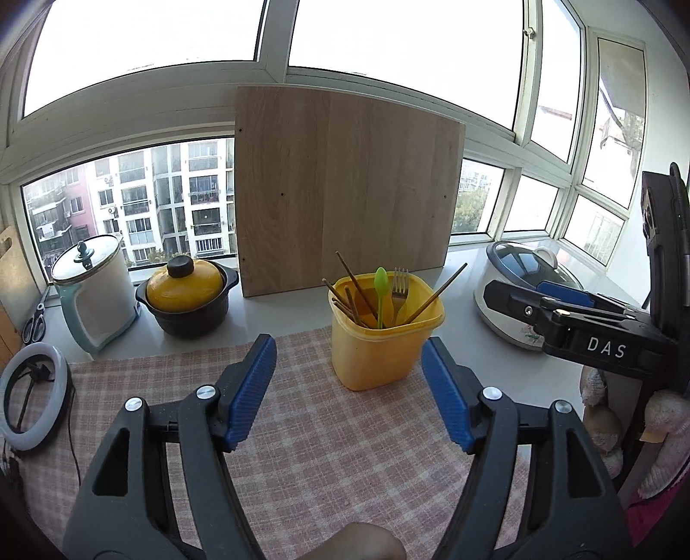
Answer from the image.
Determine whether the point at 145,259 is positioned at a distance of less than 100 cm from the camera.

yes

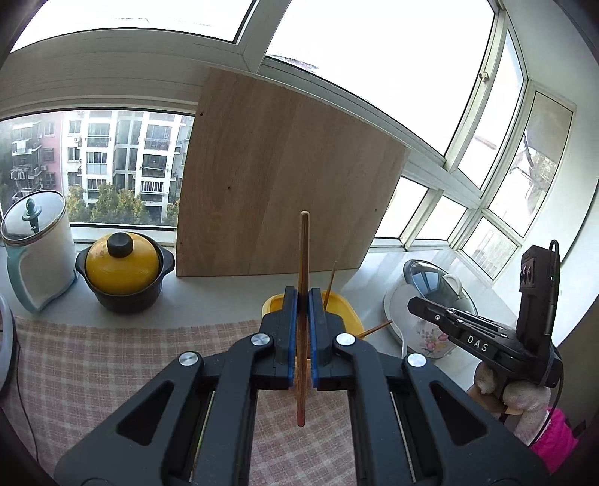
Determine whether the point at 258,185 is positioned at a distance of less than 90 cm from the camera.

yes

